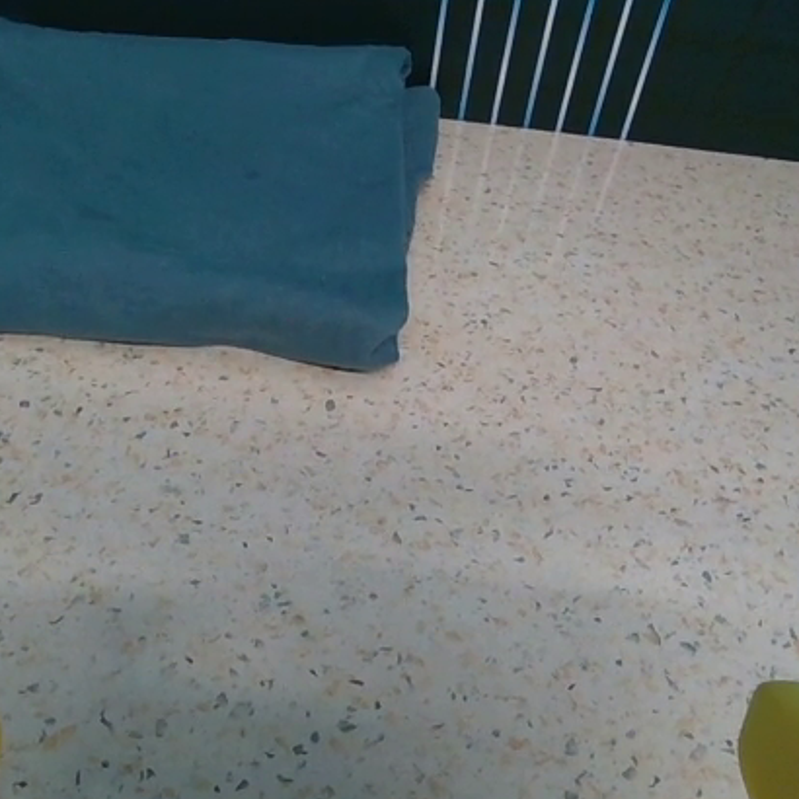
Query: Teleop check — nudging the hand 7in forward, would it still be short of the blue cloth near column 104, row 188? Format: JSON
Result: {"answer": true}
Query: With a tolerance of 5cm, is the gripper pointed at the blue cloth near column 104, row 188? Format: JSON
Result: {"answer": false}
